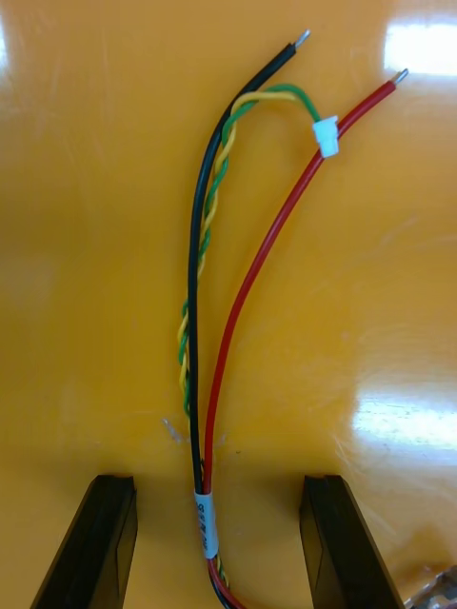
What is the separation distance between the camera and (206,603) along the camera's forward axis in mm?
118

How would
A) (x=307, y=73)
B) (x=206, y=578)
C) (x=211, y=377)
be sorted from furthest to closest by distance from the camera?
(x=206, y=578)
(x=211, y=377)
(x=307, y=73)

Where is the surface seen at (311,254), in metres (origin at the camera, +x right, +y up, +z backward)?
(0.019, 0.010, -0.077)

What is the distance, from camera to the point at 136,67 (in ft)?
0.214

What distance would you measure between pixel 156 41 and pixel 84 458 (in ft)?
0.310

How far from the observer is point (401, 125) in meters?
0.069

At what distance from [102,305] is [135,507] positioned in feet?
0.189

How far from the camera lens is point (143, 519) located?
0.343 feet

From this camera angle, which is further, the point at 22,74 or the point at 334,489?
the point at 334,489

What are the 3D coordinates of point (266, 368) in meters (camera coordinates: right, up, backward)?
(0.011, -0.015, -0.087)

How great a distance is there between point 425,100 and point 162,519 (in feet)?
0.384

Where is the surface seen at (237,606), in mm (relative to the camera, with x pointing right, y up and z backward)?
(5, -93, -114)

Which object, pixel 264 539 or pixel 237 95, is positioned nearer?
pixel 237 95

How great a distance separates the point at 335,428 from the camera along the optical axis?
0.305 ft

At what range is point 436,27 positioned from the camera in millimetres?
63

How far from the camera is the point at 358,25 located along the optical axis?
0.207 ft

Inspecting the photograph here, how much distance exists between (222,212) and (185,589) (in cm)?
11.5

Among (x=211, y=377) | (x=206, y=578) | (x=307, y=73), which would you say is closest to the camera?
(x=307, y=73)

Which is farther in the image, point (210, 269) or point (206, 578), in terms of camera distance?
point (206, 578)

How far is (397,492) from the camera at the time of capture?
10.1 cm

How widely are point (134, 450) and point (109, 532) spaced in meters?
0.020

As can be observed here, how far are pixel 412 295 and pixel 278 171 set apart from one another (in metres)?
0.039

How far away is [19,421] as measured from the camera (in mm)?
93
